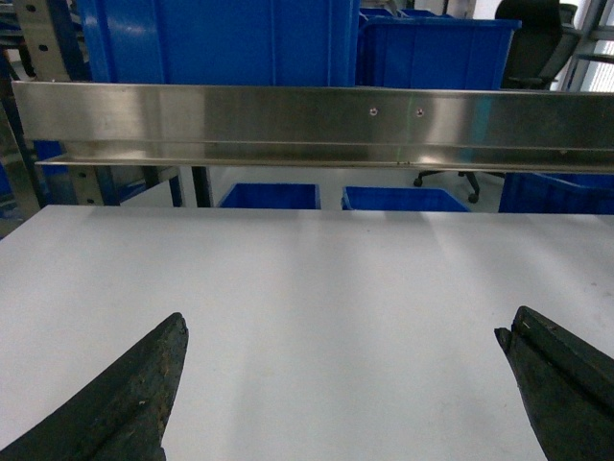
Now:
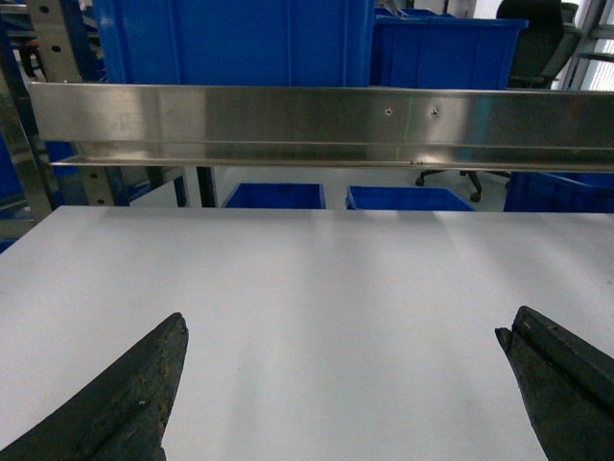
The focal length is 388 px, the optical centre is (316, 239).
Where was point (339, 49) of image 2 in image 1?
[323, 49]
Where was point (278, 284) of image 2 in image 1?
[261, 284]
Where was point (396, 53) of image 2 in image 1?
[389, 53]
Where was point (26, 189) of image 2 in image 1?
[15, 189]
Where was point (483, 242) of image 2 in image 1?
[469, 243]
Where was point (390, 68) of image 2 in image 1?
[384, 68]
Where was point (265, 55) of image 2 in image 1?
[249, 55]
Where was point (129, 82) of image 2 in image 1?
[114, 81]
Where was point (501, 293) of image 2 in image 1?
[484, 294]
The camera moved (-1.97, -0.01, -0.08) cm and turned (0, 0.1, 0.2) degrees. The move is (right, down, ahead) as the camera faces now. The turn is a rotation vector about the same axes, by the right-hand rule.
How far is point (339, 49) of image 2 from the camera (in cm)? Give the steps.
In image 1: (323, 49)
Lens distortion: small
Without the rotation = (323, 49) rotated by (0, -0.1, -0.2) degrees = (322, 49)
Disparity in x = 322 − 339 = -17 px
Pixels from centre = 322 − 316 = 6 px
Depth = (focal length × move right − pixels from centre × move ahead) / disparity = (388 × (-1.97) − 6 × (-0.08)) / (-17) = (-764.36 − (-0.48)) / (-17) = -763.88 / (-17) = 44.9 cm
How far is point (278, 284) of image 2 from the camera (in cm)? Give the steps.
In image 1: (261, 284)
Lens distortion: small
Without the rotation = (261, 284) rotated by (0, -0.1, -0.2) degrees = (260, 284)
Disparity in x = 260 − 278 = -18 px
Pixels from centre = 260 − 316 = -56 px
Depth = (focal length × move right − pixels from centre × move ahead) / disparity = (388 × (-1.97) − (-56) × (-0.08)) / (-18) = (-764.36 − 4.48) / (-18) = -768.84 / (-18) = 42.7 cm
